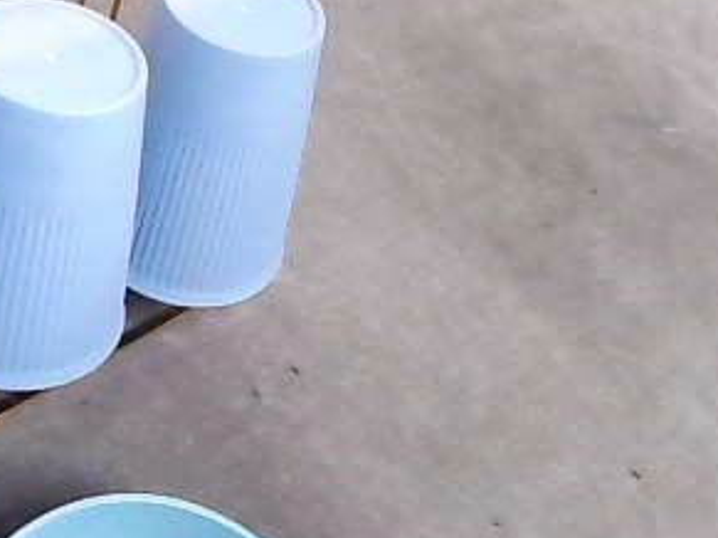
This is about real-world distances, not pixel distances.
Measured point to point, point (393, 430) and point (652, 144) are 32 cm apart.
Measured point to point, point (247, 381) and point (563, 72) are 35 cm apart.
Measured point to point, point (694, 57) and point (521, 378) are 36 cm apart.
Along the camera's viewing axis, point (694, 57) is 81 cm out.
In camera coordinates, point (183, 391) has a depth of 45 cm.
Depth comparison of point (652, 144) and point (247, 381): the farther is point (652, 144).
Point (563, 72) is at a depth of 73 cm.
